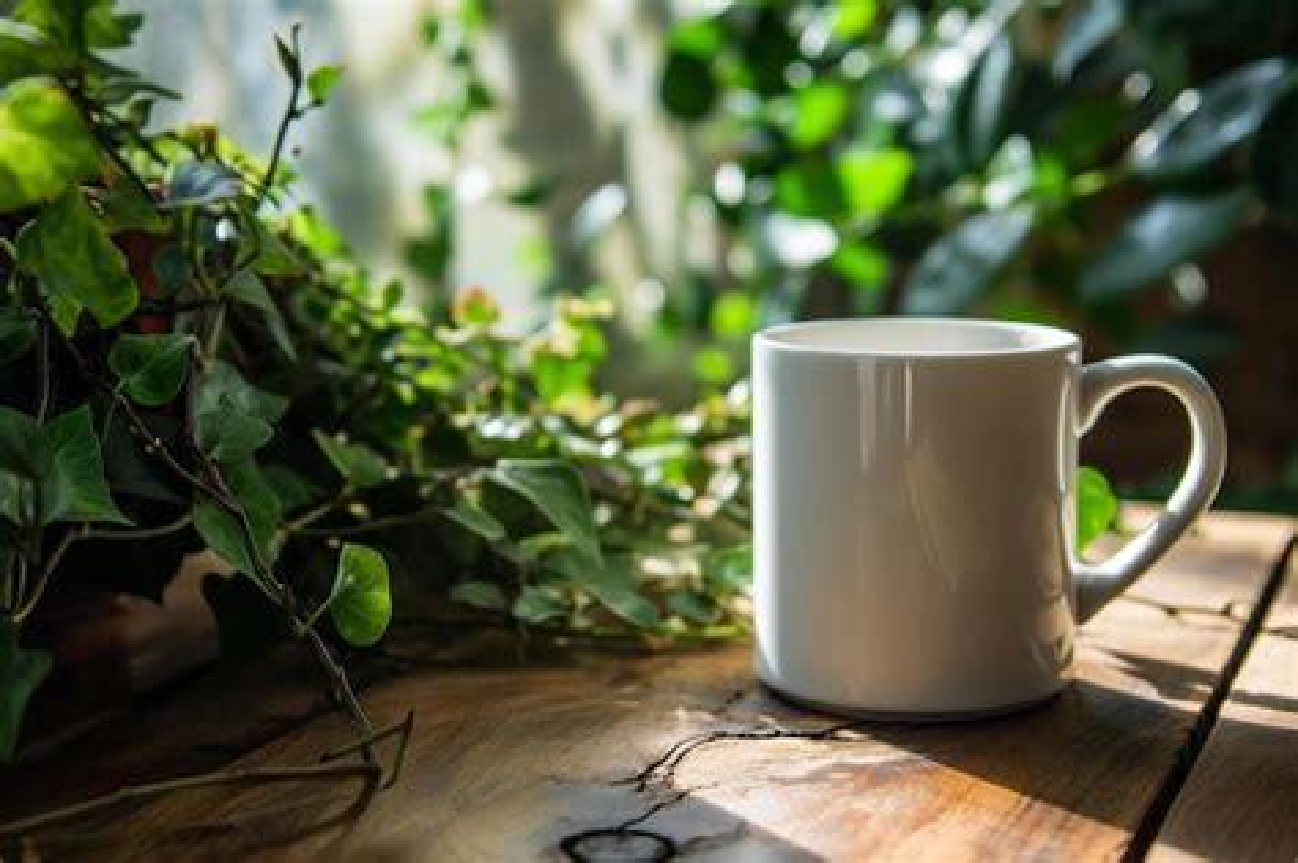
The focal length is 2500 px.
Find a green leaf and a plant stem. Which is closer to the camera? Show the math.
Green leaf: pixel (1162, 242), depth ≈ 110.6 cm
Plant stem: pixel (250, 541), depth ≈ 57.6 cm
Compare the depths: 57.6 < 110.6
Closer: plant stem
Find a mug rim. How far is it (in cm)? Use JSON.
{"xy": [905, 321], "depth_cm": 69.3}
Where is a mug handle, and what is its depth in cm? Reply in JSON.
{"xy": [1187, 489], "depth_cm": 65.8}
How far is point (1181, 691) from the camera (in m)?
0.659
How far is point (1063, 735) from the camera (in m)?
0.623
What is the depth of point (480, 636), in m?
0.715
